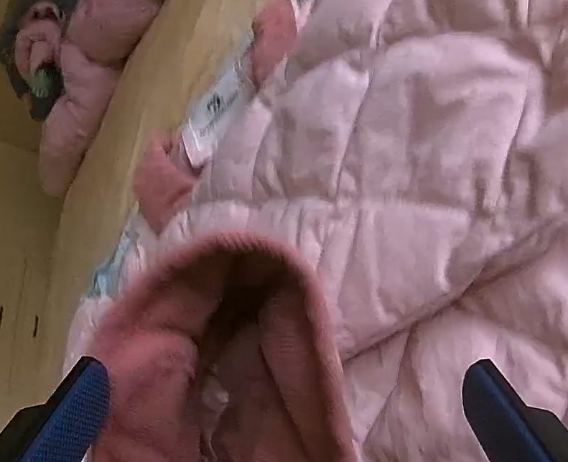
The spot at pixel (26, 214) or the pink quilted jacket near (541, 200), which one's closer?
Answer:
The pink quilted jacket near (541, 200)
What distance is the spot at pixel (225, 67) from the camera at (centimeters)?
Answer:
~51.9 cm
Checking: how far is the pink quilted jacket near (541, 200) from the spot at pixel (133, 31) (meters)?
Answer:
~1.296 m
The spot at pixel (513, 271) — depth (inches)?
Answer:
~5.7 in
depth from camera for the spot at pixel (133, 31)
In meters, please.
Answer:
~1.160 m
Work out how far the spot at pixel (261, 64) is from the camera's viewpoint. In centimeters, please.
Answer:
~32.8 cm
